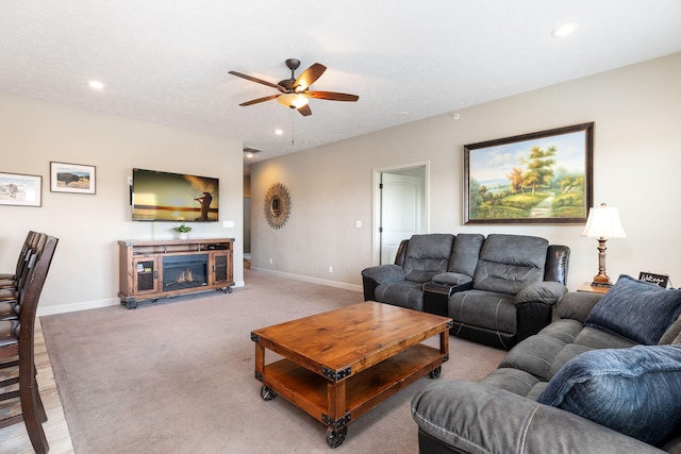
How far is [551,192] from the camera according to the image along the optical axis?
3.57m

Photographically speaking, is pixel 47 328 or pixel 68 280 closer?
pixel 47 328

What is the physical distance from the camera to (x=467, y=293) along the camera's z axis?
3.29 metres

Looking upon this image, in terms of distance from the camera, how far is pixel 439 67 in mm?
3178

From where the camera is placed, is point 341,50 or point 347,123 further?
point 347,123

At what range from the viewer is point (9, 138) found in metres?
3.89

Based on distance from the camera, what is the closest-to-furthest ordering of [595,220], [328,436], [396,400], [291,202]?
[328,436], [396,400], [595,220], [291,202]

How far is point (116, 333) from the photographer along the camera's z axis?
134 inches

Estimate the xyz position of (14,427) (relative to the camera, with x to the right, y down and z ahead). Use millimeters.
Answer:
(-1830, 1128, 1817)

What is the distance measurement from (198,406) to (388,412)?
120 cm

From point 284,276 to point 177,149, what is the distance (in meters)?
3.24

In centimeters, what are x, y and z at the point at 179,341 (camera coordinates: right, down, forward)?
(-157, 112, 316)

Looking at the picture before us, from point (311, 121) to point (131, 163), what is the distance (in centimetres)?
274

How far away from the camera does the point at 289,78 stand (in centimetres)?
344

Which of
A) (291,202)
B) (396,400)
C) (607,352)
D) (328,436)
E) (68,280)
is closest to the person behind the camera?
(607,352)

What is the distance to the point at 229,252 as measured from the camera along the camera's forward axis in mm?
5391

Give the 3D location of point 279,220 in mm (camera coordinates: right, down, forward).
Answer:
(-1351, -141, 7152)

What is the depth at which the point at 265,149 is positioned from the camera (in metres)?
6.61

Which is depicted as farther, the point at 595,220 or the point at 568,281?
the point at 568,281

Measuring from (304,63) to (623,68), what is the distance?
3105 millimetres

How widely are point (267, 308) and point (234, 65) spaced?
2.94m

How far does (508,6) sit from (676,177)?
223cm

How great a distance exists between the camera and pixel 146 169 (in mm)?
4871
